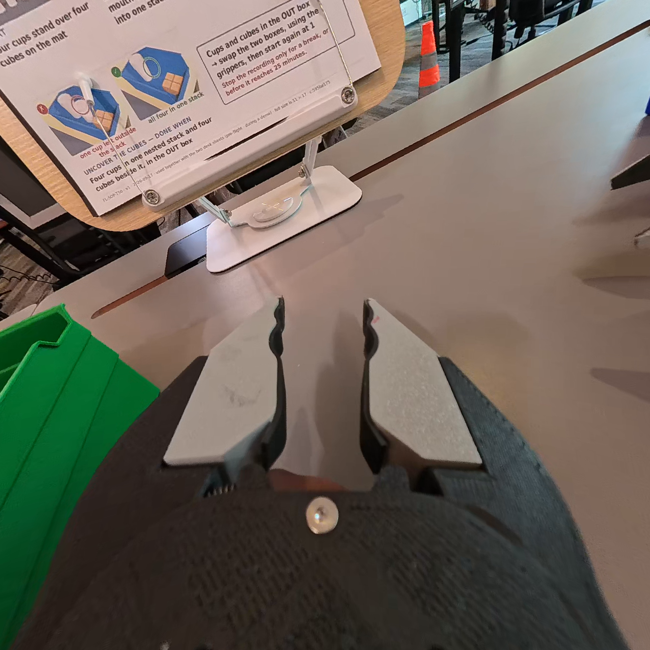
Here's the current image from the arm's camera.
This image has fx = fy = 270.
What distance is the printed sheet seen at x=197, y=88 from the camera at? [mm] Number only.
226
Can you measure the printed sheet seen at x=197, y=88 to the gray table seen at x=492, y=246? [mm] Number only.
277
What distance separates the surface at x=431, y=47 from the surface at x=234, y=357? [mm] Number only.
1961
